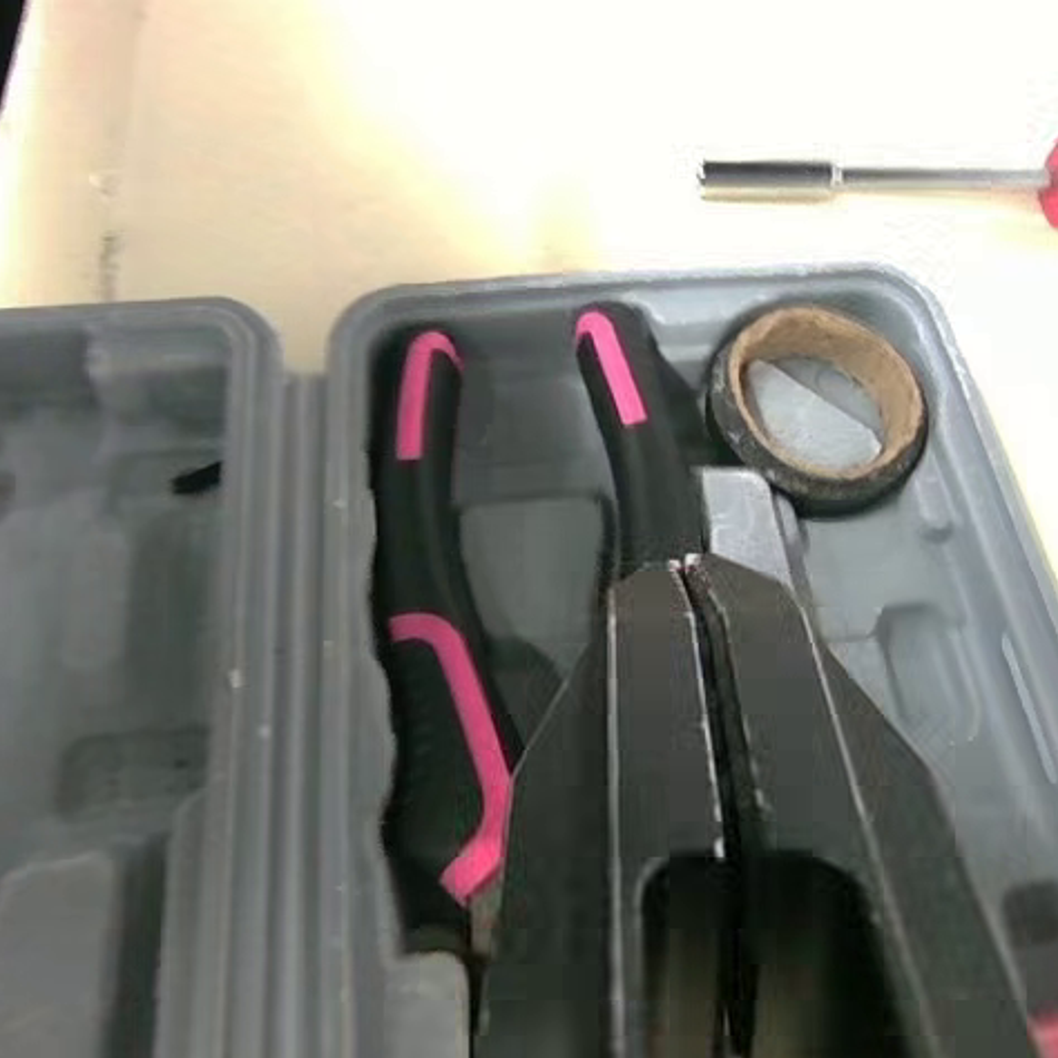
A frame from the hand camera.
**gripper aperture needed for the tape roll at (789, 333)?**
42mm

